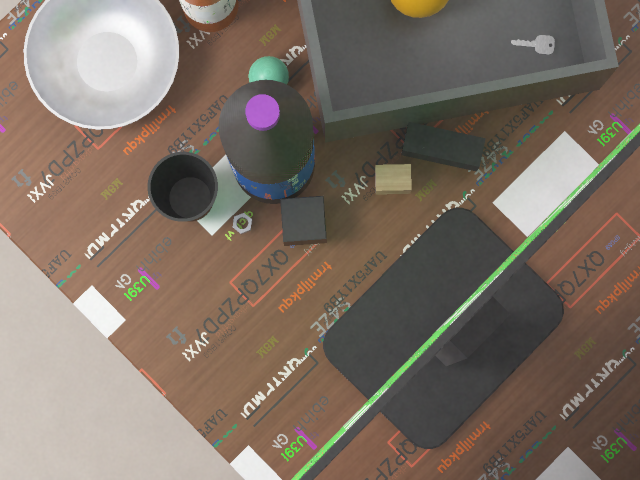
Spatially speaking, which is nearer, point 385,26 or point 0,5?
point 385,26

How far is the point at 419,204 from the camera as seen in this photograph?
177.1 centimetres

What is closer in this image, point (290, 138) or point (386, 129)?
point (290, 138)

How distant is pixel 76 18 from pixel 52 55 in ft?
0.156

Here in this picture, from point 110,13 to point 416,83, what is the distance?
1.107 feet

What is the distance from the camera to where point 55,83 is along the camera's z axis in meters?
1.771

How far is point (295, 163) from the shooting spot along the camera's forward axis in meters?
1.548

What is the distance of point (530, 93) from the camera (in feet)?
5.643

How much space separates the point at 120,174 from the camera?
1.776 metres

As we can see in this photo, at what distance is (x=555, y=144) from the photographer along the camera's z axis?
177.6 cm

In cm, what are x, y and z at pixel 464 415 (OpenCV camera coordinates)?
(15.1, 18.4, 173.7)

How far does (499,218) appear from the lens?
5.802 feet

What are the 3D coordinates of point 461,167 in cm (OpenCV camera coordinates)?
(15.1, -7.7, 176.9)

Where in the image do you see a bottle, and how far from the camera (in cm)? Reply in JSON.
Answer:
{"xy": [268, 140], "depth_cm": 150.0}

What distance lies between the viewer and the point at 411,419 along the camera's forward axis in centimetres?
173.7

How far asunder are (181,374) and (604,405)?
0.447 meters

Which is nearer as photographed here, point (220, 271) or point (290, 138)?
point (290, 138)

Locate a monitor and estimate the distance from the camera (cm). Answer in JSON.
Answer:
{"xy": [429, 303], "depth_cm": 175.0}

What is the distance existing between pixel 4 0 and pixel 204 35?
971 mm
